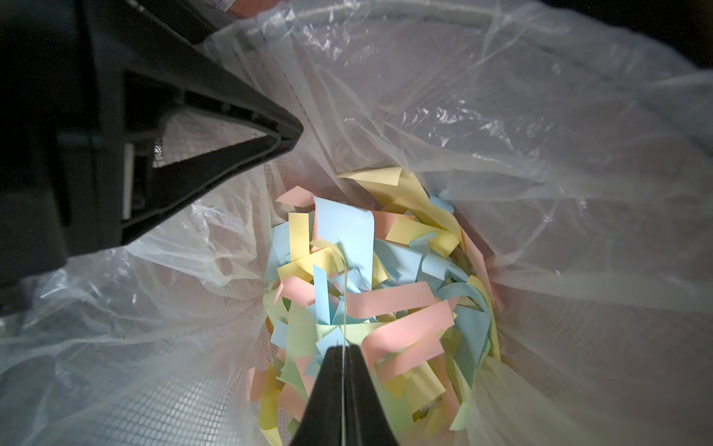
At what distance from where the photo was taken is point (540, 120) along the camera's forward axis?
8.0cm

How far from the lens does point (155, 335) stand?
12.9cm

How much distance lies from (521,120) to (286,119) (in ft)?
0.274

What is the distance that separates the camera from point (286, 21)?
3.65 inches

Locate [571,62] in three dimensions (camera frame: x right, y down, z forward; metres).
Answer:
(0.063, -0.040, 0.069)

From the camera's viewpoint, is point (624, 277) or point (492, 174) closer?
point (624, 277)

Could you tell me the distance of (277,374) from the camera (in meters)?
0.197

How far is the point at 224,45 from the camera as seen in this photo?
0.095m

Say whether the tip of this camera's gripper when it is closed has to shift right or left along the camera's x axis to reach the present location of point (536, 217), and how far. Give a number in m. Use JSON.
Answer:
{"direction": "right", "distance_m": 0.076}

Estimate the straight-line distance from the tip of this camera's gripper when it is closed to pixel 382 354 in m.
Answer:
0.087

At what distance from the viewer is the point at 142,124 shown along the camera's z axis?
61 millimetres

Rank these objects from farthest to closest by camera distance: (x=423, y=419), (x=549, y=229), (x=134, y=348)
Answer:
(x=423, y=419), (x=134, y=348), (x=549, y=229)

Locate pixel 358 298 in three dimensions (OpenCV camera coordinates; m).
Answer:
(0.010, 0.053, 0.178)

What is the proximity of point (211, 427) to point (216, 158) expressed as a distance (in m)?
0.151

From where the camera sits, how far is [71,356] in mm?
99

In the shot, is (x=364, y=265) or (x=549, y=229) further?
(x=364, y=265)

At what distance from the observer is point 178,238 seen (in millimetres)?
121

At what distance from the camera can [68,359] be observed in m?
0.098

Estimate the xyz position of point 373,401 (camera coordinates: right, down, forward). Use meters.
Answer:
(0.008, 0.046, 0.068)

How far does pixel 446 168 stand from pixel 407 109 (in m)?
0.034

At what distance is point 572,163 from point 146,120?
0.394 ft

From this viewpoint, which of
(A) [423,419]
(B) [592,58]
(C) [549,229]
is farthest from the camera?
(A) [423,419]

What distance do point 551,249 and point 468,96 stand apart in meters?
0.065

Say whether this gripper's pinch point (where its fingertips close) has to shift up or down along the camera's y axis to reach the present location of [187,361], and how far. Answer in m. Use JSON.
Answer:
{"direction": "down", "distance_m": 0.028}

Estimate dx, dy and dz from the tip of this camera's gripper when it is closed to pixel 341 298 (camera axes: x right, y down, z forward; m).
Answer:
(-0.003, 0.004, 0.088)

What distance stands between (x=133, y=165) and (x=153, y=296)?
0.278 ft

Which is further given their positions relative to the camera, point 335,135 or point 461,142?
point 335,135
